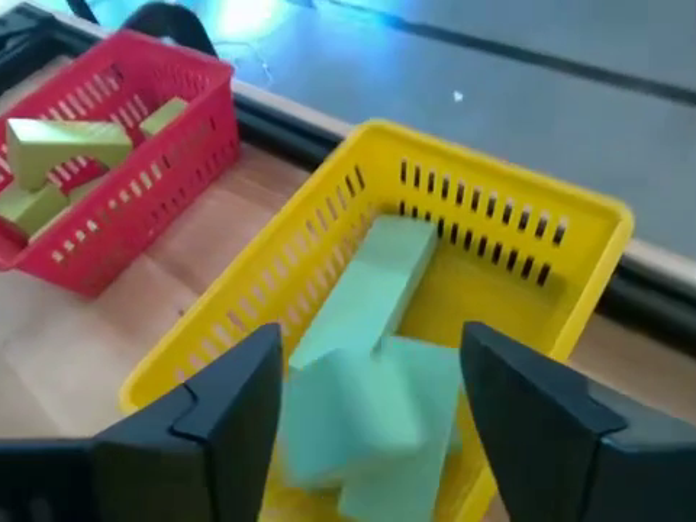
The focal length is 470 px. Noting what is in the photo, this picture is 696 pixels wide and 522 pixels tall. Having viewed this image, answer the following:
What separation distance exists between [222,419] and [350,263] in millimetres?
152

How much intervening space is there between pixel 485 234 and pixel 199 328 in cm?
12.4

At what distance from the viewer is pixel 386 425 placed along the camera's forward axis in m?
0.141

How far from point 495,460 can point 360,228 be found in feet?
0.490

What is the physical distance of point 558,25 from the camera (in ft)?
5.452

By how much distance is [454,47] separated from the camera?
167.0 cm

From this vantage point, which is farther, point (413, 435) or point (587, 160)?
point (587, 160)

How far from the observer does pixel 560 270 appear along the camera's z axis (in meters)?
0.191

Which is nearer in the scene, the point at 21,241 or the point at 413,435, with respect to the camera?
the point at 413,435

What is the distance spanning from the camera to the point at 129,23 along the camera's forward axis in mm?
326

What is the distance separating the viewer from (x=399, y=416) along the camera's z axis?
0.145m

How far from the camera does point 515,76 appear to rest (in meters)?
1.542

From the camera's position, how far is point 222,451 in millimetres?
63

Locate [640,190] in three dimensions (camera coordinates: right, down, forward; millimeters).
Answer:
(753, -181, 1228)

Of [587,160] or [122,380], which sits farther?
[587,160]

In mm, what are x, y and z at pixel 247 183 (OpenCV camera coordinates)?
(-61, -47, 282)

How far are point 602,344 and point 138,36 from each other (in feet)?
0.986
